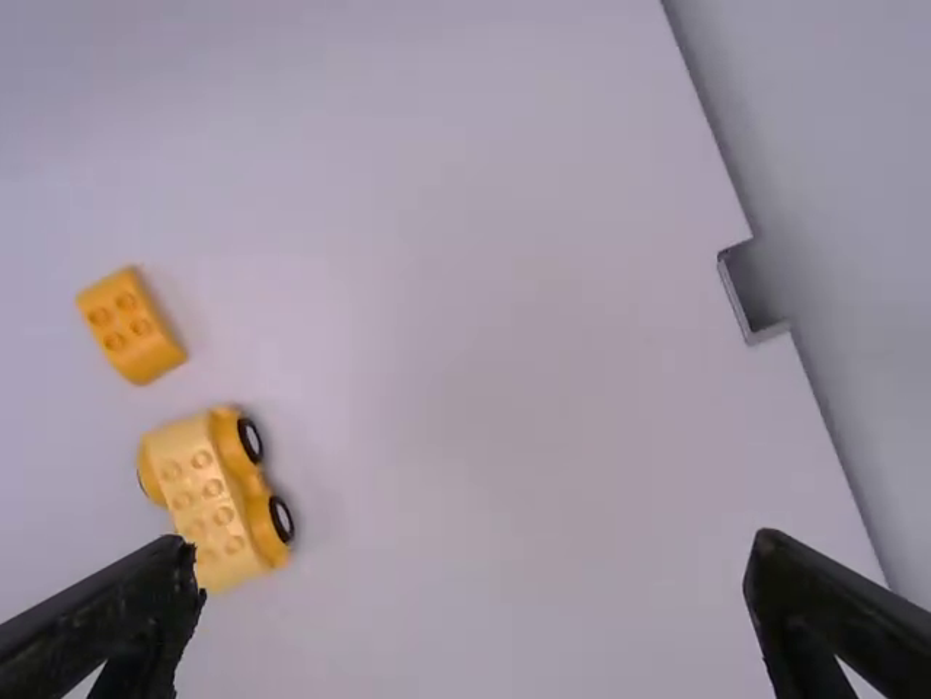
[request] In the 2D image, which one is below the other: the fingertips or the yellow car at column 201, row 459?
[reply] the fingertips
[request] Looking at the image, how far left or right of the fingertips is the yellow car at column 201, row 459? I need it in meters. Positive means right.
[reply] -0.138
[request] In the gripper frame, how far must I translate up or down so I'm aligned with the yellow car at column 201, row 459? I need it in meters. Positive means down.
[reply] 0.102
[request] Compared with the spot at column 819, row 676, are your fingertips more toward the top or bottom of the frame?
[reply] top
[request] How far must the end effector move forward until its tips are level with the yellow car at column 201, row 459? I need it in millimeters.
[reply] 168
